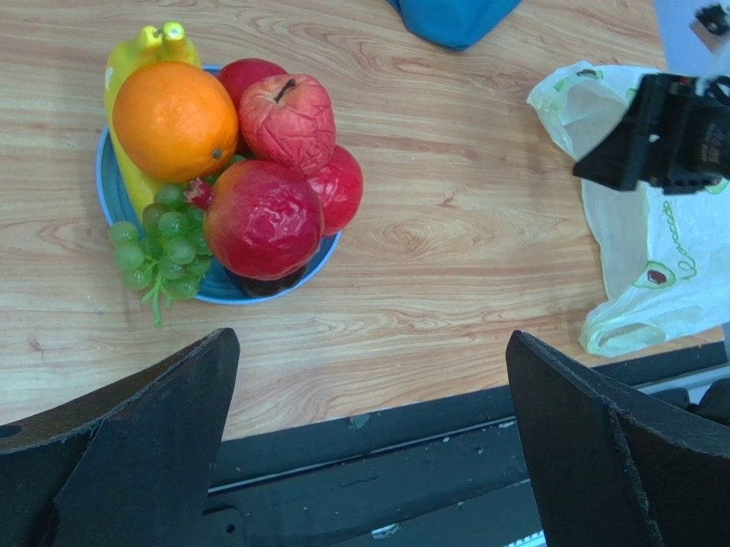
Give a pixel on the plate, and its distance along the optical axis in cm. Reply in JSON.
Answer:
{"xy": [104, 183], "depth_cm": 35.8}

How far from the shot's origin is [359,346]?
459 mm

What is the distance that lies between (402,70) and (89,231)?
0.357 m

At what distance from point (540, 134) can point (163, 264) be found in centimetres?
49.9

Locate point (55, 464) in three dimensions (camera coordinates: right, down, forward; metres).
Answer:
(-0.040, 0.025, 0.064)

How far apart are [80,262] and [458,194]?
14.58 inches

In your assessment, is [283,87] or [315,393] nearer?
[283,87]

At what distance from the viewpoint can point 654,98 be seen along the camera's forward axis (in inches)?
15.90

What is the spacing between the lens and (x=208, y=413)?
12.3cm

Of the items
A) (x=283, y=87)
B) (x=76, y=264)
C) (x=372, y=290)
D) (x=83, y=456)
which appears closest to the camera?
(x=83, y=456)

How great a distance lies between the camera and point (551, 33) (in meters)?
0.678

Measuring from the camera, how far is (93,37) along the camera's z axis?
398mm

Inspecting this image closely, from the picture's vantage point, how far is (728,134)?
38.2 centimetres

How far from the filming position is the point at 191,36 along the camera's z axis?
436 millimetres

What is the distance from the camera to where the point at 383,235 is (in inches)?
19.40

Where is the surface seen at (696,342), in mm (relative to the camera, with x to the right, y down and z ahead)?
(493, 102, 717)

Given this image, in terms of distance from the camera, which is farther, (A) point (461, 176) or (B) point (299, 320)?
(A) point (461, 176)

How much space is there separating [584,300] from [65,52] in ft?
1.951
